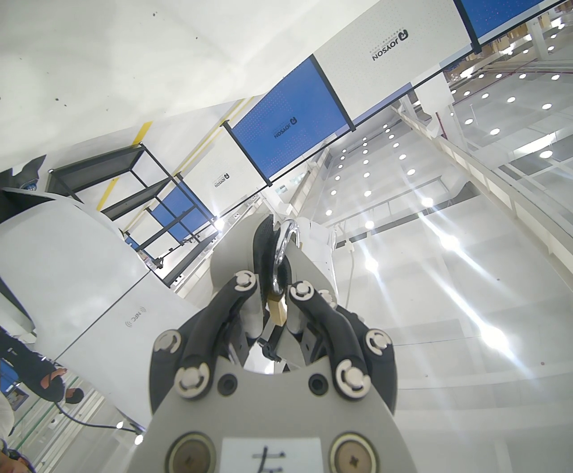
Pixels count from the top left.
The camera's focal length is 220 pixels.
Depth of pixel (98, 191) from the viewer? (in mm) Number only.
2222

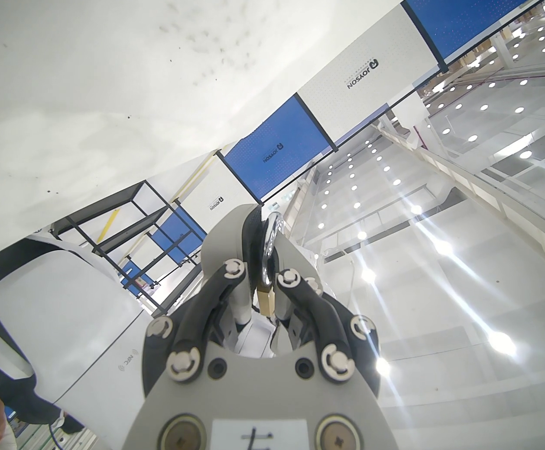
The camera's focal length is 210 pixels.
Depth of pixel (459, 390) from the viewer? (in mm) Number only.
4957

